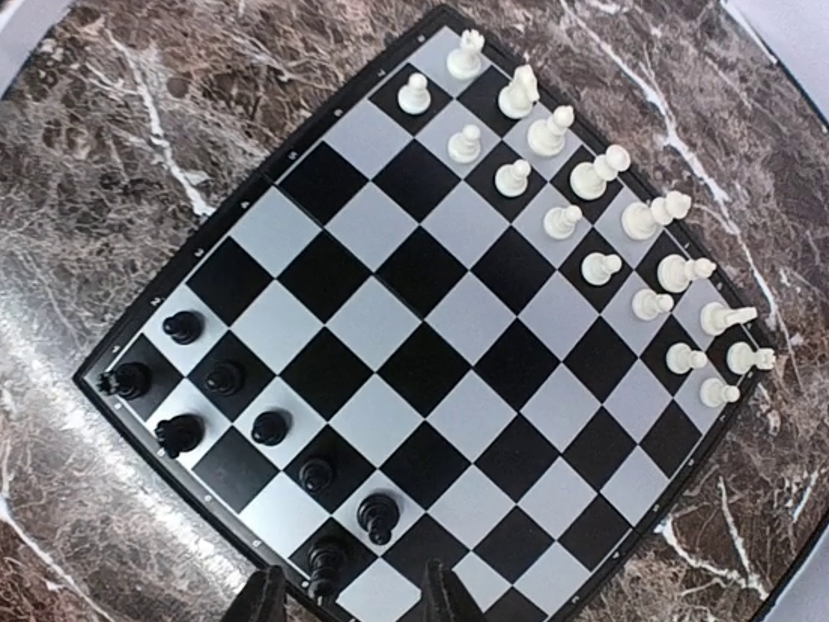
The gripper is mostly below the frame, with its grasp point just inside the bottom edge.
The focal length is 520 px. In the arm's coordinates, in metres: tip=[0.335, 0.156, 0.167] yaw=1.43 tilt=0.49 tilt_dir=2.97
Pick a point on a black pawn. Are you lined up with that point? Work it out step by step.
Black pawn: pixel (376, 514)
Spot straight below the gripper: (349, 458)
Gap right in the picture ≈ 0.012 m
Gap up in the picture ≈ -0.023 m
Picture right, in the arm's axes = (cos(yaw), sin(yaw)) = (cos(1.43), sin(1.43)) = (0.140, 0.990)
Picture up, in the arm's axes = (-sin(yaw), cos(yaw)) = (-0.990, 0.140)
Move = gap right * picture right + gap up * picture up = 0.012 * (0.140, 0.990) + (-0.023) * (-0.990, 0.140) = (0.024, 0.009) m
New position = tip + move = (0.335, 0.156) + (0.024, 0.009) = (0.359, 0.165) m
Distance to move = sqrt(0.024^2 + 0.009^2) = 0.026 m
Lined up (within 0.02 m)? 0.026 >= 0.02, so no
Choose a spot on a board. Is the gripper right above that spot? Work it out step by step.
Board: pixel (397, 306)
Spot straight below the gripper: (349, 458)
Gap right in the picture ≈ 0.022 m
Gap up in the picture ≈ 0.070 m
Picture right, in the arm's axes = (cos(yaw), sin(yaw)) = (cos(1.43), sin(1.43)) = (0.140, 0.990)
Picture up, in the arm's axes = (-sin(yaw), cos(yaw)) = (-0.990, 0.140)
Move = gap right * picture right + gap up * picture up = 0.022 * (0.140, 0.990) + 0.070 * (-0.990, 0.140) = (-0.066, 0.032) m
New position = tip + move = (0.335, 0.156) + (-0.066, 0.032) = (0.269, 0.188) m
Distance to move = sqrt((-0.066)^2 + 0.032^2) = 0.073 m
Lined up (within 0.02 m)? 0.073 >= 0.02, so no
